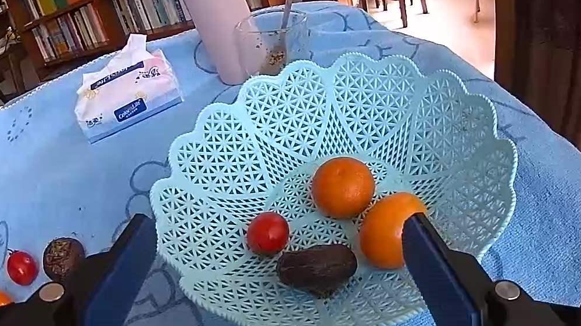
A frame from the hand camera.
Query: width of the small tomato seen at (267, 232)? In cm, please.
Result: 2.6 centimetres
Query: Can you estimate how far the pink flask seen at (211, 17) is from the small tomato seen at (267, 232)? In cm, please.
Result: 24.9 centimetres
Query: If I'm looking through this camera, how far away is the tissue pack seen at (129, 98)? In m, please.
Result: 0.379 metres
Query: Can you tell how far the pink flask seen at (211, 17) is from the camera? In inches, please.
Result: 14.4 inches
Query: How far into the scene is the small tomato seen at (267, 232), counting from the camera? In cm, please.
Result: 20.4 centimetres
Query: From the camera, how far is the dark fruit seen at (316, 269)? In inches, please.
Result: 6.5 inches
